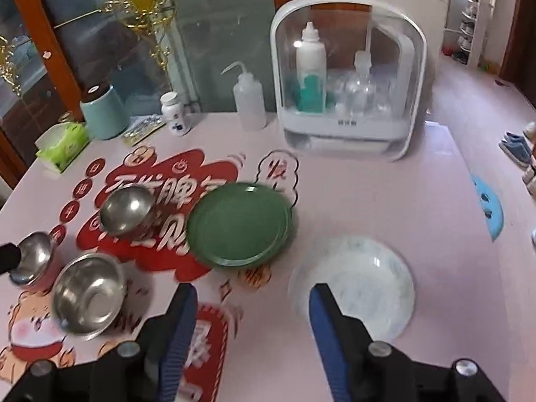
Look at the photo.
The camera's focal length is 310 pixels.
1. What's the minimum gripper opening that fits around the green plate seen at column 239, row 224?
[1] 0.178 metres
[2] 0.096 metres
1
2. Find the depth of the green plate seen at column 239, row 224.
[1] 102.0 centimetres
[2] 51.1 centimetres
2
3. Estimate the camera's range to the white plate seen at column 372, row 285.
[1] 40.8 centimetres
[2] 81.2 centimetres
1
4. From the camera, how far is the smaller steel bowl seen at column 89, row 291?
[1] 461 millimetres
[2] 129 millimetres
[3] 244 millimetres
1
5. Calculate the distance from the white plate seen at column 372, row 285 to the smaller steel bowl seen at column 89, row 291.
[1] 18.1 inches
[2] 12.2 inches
1
